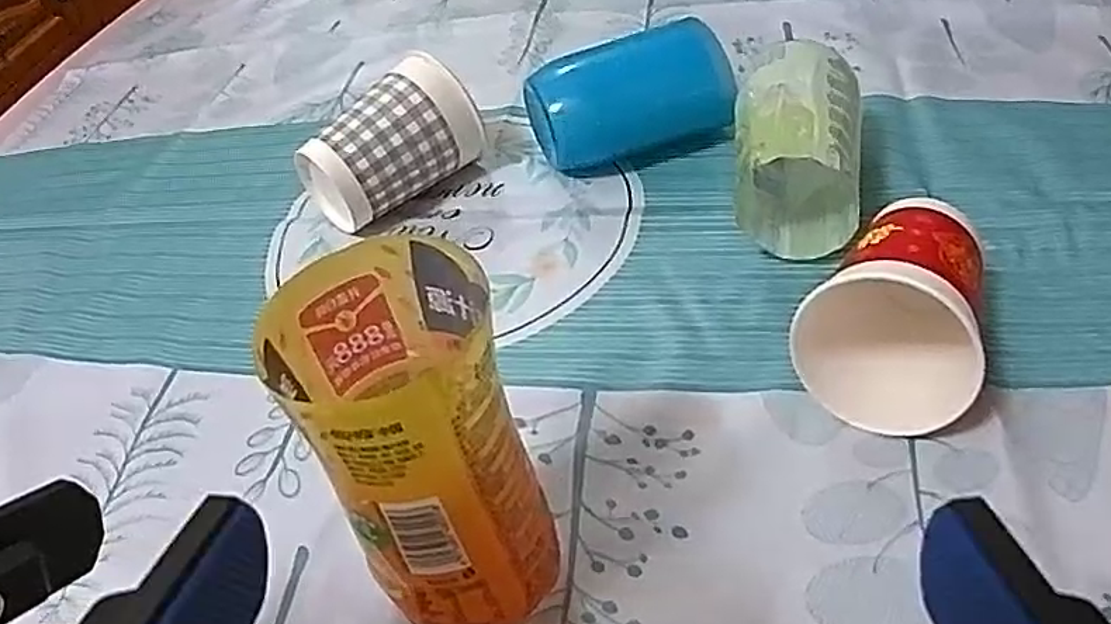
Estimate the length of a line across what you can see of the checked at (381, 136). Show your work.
Real size: about 6.4 cm
Opposite edges: (352, 97), (424, 194)
Size in the image = sqrt((424 - 352)^2 + (194 - 97)^2) = 121 px
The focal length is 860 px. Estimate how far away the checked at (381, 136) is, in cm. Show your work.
Depth = focal length * real size / size in the image = 860 * 6.4 / 121 = 45.5 cm
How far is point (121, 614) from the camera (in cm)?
8.4
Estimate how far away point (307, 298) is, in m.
0.23
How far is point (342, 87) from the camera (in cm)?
59.7
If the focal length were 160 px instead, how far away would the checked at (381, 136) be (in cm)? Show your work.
Depth = focal length * real size / size in the image = 160 * 6.4 / 121 = 8.5 cm
